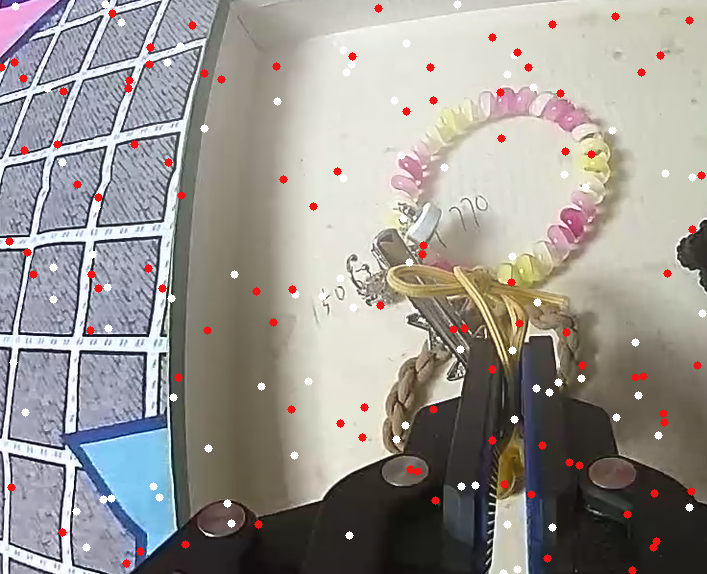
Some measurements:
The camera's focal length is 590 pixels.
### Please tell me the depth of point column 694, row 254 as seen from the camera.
Point column 694, row 254 lies at roughly 146 millimetres from the camera.

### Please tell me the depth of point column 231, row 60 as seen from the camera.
Measured from the camera, point column 231, row 60 is 202 millimetres away.

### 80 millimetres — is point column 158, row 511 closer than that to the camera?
no

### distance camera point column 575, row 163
Point column 575, row 163 sits 171 millimetres from the camera.

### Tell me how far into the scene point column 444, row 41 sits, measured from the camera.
Point column 444, row 41 sits 200 millimetres from the camera.

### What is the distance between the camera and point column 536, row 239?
The camera sees point column 536, row 239 at a depth of 168 millimetres.

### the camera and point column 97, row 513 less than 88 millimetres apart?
no

